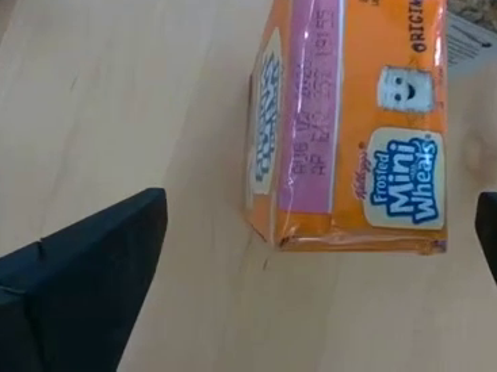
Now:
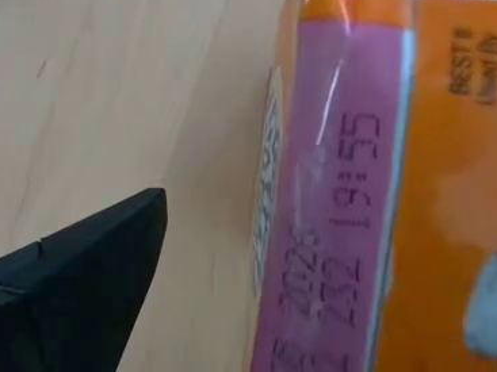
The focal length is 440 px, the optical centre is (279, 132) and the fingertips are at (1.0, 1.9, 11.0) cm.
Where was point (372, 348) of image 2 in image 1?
[339, 106]
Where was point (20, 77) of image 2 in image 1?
[56, 91]
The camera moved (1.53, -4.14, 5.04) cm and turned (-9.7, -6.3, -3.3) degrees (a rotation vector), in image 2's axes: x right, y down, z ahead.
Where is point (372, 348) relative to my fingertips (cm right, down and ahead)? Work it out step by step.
Match in image 1: (339, 106)
Lens distortion: small
Without the rotation = (339, 106) rotated by (9.7, 6.3, 3.3) degrees = (395, 33)
Disparity in y = 33 - 348 = -315 px
Pixels from centre = 33 - 132 = -99 px
Depth = (focal length * move down - pixels from centre * move ahead) / disparity = (440 * (-4.14) - (-99) * 5.04) / (-315) = (-1821.6 - (-498.96)) / (-315) = -1322.64 / (-315) = 4.2 cm
Right of the camera = (x - centre x) * depth / focal length = (372 - 279) * 4.2 / 440 = 0.9 cm
Down from the camera = (y - centre y) * depth / focal length = (348 - 132) * 4.2 / 440 = 2.1 cm
From the fingertips = (right, down, depth) - fingertips = (0.9, 2.1, 4.2) - (1.0, 1.9, 11.0) = (-0.1, 0.2, -6.8) cm
Between the fingers? no
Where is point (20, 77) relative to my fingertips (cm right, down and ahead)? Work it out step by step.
Match in image 1: (56, 91)
Lens distortion: small
Without the rotation = (56, 91) rotated by (9.7, 6.3, 3.3) degrees = (113, 6)
Disparity in x = 113 - 20 = 93 px
Pixels from centre = 113 - 279 = -166 px
Depth = (focal length * move right - pixels from centre * move ahead) / disparity = (440 * 1.53 - (-166) * 5.04) / 93 = (673.2 - (-836.64)) / 93 = 1509.84 / 93 = 16.2 cm
Right of the camera = (x - centre x) * depth / focal length = (20 - 279) * 16.2 / 440 = -9.5 cm
Down from the camera = (y - centre y) * depth / focal length = (77 - 132) * 16.2 / 440 = -2.0 cm
From the fingertips = (right, down, depth) - fingertips = (-9.5, -2.0, 16.2) - (1.0, 1.9, 11.0) = (-10.5, -3.9, 5.2) cm
Between the fingers? no
